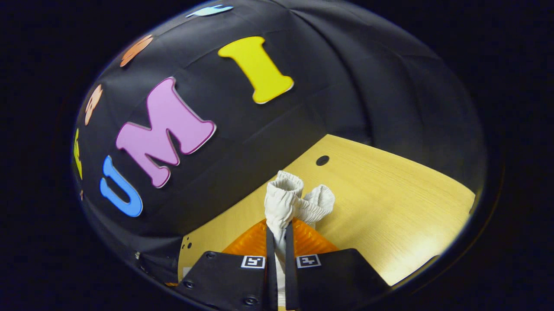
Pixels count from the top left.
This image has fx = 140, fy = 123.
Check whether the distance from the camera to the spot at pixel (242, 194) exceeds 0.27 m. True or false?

true

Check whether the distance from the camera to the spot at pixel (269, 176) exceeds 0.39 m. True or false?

true

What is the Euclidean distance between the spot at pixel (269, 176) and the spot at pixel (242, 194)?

0.128 m

